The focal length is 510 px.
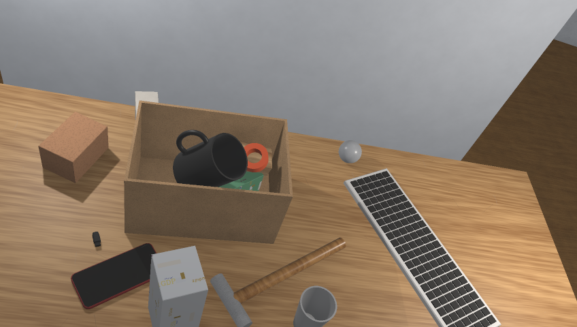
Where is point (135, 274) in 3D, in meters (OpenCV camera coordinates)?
(-0.283, 0.206, 0.942)

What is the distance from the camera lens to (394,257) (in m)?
1.104

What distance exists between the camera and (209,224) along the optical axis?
3.259ft

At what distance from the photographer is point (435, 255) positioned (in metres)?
1.123

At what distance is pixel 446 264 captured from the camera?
43.85 inches

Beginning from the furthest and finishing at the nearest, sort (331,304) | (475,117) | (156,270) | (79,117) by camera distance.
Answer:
(475,117)
(79,117)
(331,304)
(156,270)

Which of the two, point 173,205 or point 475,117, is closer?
point 173,205

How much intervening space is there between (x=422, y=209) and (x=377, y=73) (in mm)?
464

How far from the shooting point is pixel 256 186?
1092 millimetres

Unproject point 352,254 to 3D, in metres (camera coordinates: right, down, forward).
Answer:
(0.139, 0.196, 1.094)

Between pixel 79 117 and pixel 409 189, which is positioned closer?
pixel 79 117

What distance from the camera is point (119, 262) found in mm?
949

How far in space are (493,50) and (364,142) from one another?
498mm

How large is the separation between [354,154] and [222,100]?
533mm

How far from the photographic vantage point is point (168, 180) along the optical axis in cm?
110.0

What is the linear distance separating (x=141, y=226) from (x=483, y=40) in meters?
1.031

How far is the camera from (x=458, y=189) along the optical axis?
1296 millimetres

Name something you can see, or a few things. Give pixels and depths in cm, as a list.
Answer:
- phone [113, 276]: 93.0 cm
- cup [315, 307]: 96.0 cm
- ball [350, 151]: 122.2 cm
- box [177, 289]: 74.7 cm
